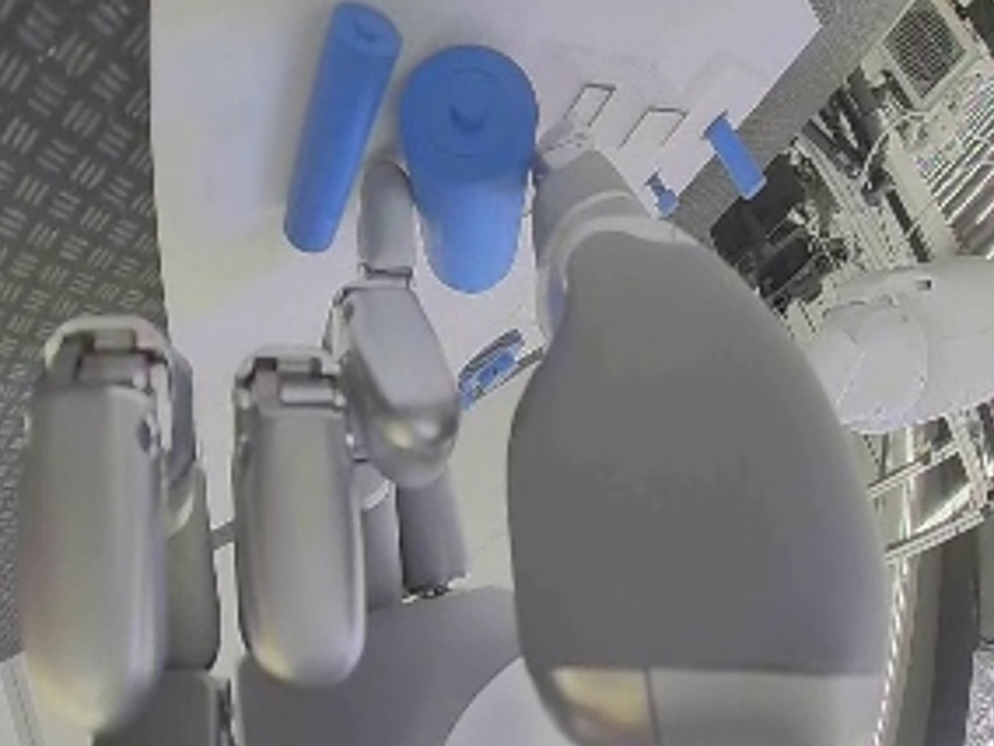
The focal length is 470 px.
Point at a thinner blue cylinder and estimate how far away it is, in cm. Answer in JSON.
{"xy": [337, 120], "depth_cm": 9.6}
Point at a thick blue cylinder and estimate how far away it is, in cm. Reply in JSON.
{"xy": [474, 159], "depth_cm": 11.1}
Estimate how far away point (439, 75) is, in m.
0.11
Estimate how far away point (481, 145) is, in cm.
11.1
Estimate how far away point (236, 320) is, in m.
0.15
